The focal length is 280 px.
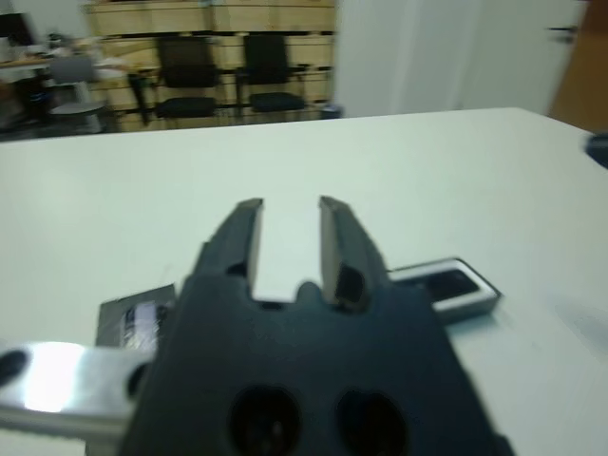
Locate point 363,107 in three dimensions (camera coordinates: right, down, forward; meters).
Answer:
(0.738, -1.181, 2.719)

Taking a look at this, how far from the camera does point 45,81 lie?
97.60 inches

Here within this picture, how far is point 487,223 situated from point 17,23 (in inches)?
142.70

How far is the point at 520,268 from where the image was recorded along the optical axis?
279 millimetres

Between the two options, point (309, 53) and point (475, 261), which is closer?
point (475, 261)

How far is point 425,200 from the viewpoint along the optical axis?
1.280ft

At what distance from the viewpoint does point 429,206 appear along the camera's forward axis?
37.9 centimetres

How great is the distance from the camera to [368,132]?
66.6cm

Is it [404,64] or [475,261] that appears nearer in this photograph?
[475,261]

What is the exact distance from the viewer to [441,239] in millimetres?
319

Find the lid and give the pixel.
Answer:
[136, 317]

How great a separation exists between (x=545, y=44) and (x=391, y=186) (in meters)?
2.619

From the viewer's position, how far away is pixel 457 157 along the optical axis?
20.52 inches

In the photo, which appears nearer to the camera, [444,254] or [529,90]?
[444,254]

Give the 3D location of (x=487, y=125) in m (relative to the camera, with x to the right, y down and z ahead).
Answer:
(0.496, -0.257, 0.690)

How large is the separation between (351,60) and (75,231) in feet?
9.030

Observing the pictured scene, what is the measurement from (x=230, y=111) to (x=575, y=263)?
2469 mm

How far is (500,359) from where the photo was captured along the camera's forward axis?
202 millimetres
